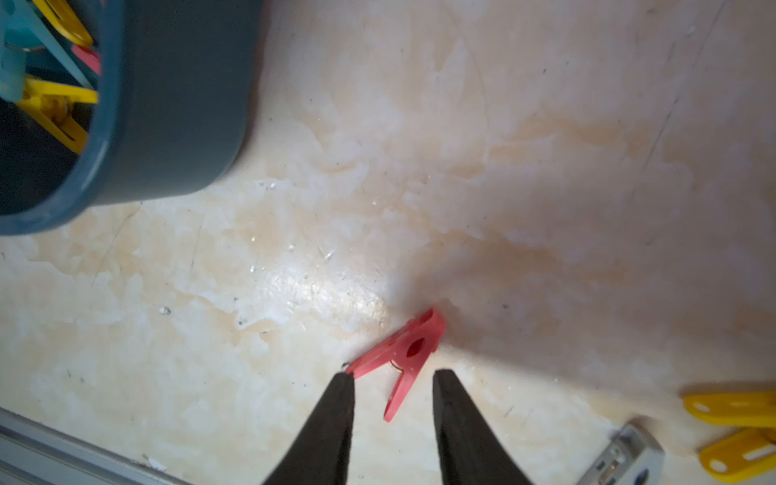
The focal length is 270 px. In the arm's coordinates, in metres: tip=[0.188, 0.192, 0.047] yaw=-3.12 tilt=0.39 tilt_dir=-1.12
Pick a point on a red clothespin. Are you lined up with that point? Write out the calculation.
Red clothespin: at (408, 347)
Spot straight below the gripper: (410, 350)
Error right in the image ≈ -0.002 m
Error up in the image ≈ 0.001 m
Image right, in the arm's axes = (cos(yaw), sin(yaw)) = (cos(-3.12), sin(-3.12)) = (-1.000, -0.022)
Image up, in the arm's axes = (-sin(yaw), cos(yaw)) = (0.022, -1.000)
Move = error right × image right + error up × image up = -0.002 × (-1.000, -0.022) + 0.001 × (0.022, -1.000) = (0.002, -0.001) m
Target = tip + move = (0.188, 0.192) + (0.002, -0.001) = (0.190, 0.191) m
Length of the move = √(0.002² + (-0.001)²) = 0.002 m
Lined up (within 0.02 m)? 0.002 < 0.02, so yes
